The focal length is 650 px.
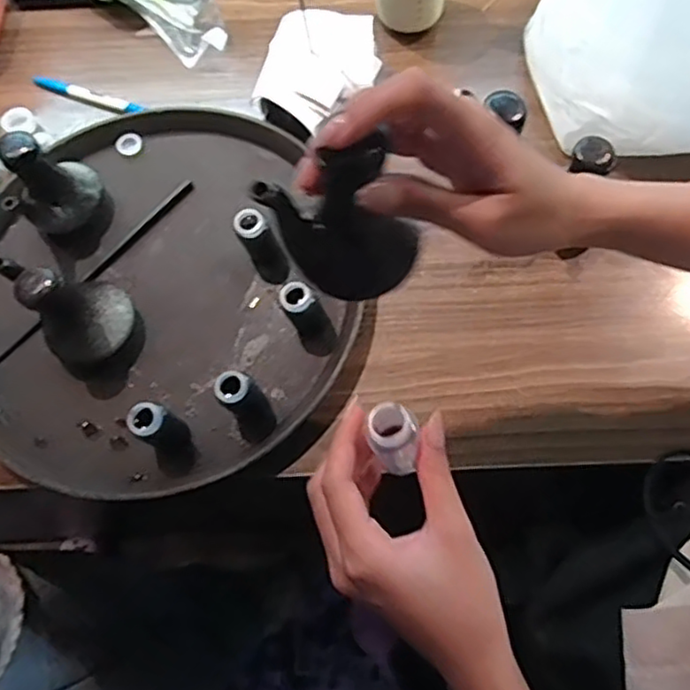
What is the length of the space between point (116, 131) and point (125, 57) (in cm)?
9.9

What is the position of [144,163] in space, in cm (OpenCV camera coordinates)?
(-18.2, -16.9, 61.5)

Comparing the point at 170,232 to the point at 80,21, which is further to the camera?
the point at 80,21

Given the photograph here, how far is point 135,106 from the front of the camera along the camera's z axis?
0.636m

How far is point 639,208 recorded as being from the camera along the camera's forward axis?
32.0 cm

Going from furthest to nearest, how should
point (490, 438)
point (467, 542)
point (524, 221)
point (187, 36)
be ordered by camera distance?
point (187, 36)
point (490, 438)
point (467, 542)
point (524, 221)

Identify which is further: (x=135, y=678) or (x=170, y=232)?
(x=135, y=678)

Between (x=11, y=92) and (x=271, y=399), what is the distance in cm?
41.6

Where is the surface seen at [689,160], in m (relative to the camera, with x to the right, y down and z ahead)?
(0.311, -0.167, 0.550)

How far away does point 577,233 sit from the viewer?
307 mm

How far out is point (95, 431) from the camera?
548mm

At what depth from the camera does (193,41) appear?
64.3 cm

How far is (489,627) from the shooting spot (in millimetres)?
324

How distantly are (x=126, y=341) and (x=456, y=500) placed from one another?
1.070 ft

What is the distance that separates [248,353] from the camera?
54.7cm

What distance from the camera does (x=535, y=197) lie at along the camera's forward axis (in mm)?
291

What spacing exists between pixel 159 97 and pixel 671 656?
2.032 ft

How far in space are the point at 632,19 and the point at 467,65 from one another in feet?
0.641

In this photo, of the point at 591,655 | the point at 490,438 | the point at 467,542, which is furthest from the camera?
the point at 490,438

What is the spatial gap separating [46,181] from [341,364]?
0.286 metres

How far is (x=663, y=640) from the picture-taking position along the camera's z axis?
0.374m

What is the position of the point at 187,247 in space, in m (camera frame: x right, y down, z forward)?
(-0.136, -0.088, 0.588)

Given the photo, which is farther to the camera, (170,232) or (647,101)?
(170,232)
